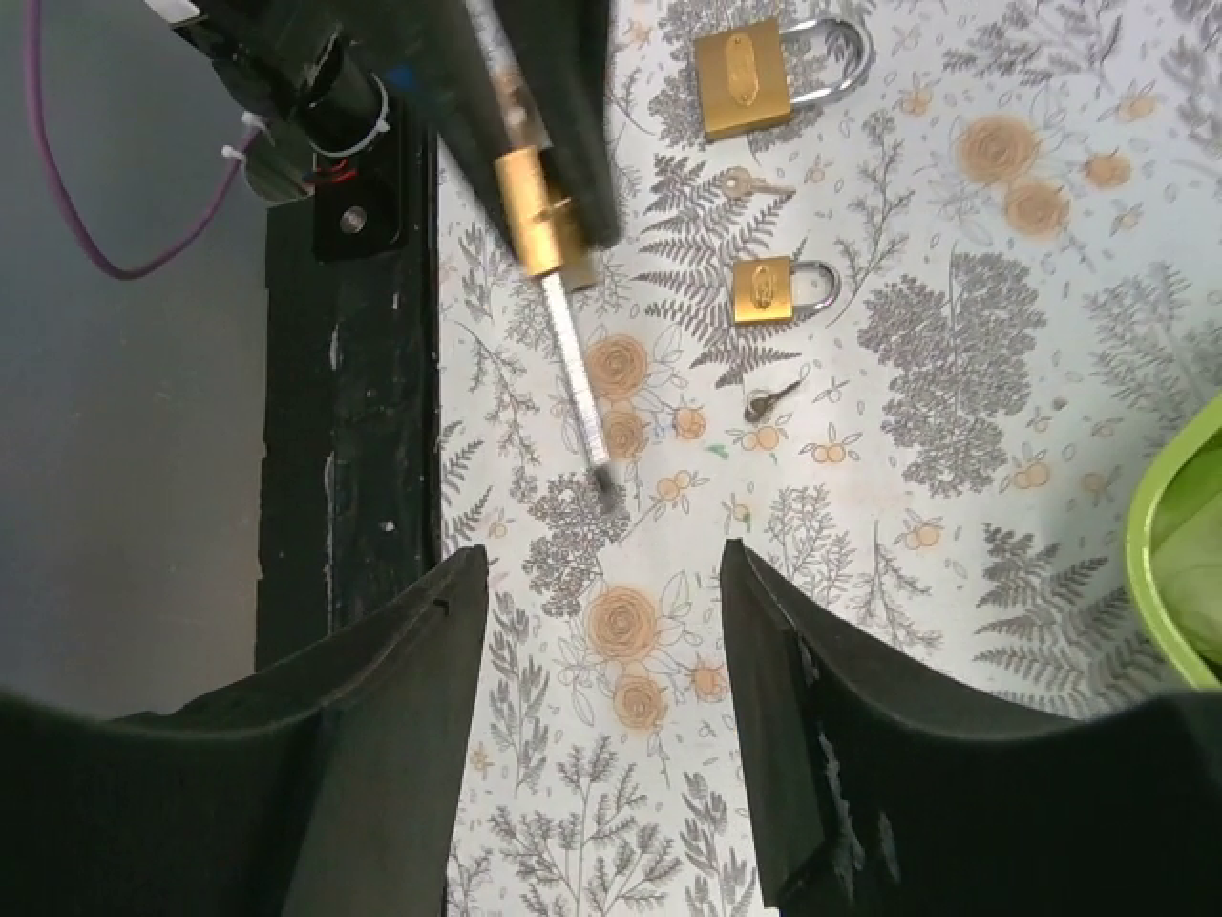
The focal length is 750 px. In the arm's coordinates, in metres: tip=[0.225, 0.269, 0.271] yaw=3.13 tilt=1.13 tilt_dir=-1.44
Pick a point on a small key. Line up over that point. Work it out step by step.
Small key: pixel (774, 400)
Spot straight below the gripper: (746, 617)
Error right in the image ≈ 0.021 m
Error up in the image ≈ 0.113 m
Image right, in the arm's axes = (cos(yaw), sin(yaw)) = (cos(3.13), sin(3.13)) = (-1.000, 0.012)
Image up, in the arm's axes = (-sin(yaw), cos(yaw)) = (-0.012, -1.000)
Move = error right * image right + error up * image up = 0.021 * (-1.000, 0.012) + 0.113 * (-0.012, -1.000) = (-0.022, -0.113) m
Target = tip + move = (0.225, 0.269) + (-0.022, -0.113) = (0.203, 0.156) m
Length of the move = sqrt((-0.022)^2 + (-0.113)^2) = 0.115 m
Lined up before the move (within 0.02 m)? 0.115 >= 0.02, so no
